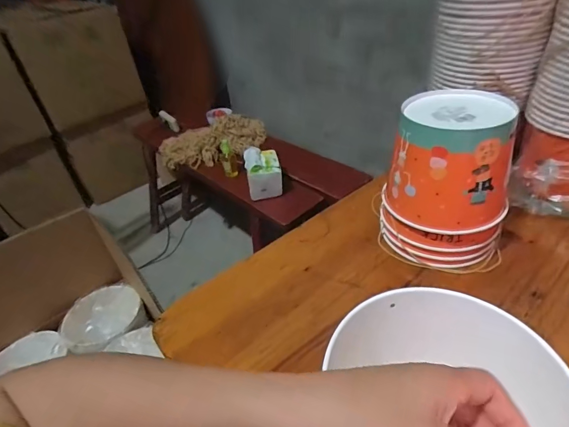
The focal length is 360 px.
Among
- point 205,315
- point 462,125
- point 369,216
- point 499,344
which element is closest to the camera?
point 499,344

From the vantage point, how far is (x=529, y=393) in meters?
0.24

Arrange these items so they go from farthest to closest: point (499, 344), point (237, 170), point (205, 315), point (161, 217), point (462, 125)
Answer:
point (161, 217) → point (237, 170) → point (205, 315) → point (462, 125) → point (499, 344)

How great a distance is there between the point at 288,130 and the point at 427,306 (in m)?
1.57

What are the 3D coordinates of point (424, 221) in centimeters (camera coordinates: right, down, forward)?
(18.1, 1.1, 45.8)

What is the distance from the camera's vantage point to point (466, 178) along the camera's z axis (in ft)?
1.37

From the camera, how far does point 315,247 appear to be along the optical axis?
1.793 ft

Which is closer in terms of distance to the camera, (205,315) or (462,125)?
(462,125)

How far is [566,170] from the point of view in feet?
1.64

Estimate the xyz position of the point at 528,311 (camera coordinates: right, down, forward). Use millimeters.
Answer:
(291, 117, 425)

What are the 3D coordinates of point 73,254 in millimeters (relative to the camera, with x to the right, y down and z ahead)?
(-489, 96, 825)

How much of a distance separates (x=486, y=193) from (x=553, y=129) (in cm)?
16.5

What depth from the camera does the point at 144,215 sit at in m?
1.65

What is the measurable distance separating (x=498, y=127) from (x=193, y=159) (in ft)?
3.26

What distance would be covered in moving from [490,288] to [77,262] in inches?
34.00

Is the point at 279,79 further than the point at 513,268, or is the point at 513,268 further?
the point at 279,79

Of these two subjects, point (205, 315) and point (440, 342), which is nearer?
point (440, 342)

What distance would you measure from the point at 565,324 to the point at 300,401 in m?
0.38

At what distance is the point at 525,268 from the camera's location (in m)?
0.47

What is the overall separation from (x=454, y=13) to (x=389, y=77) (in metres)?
0.73

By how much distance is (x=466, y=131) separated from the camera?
1.344 feet

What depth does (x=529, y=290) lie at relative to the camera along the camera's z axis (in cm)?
44.8

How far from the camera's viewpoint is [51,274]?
77.4cm
